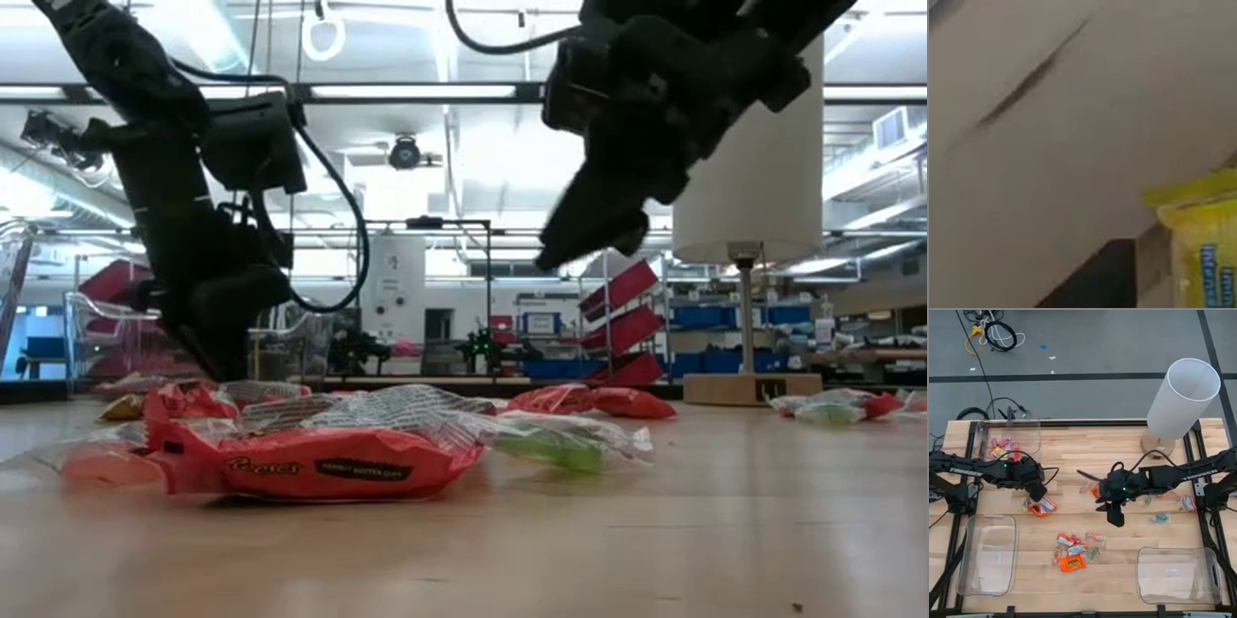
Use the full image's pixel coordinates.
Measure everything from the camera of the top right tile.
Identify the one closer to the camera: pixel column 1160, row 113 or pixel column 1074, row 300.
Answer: pixel column 1074, row 300
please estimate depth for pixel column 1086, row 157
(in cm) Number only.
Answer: 13.1
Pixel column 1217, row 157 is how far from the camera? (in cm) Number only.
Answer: 12.5
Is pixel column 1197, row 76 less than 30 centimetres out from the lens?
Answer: Yes.
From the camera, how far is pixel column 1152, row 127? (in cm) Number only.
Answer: 12.8
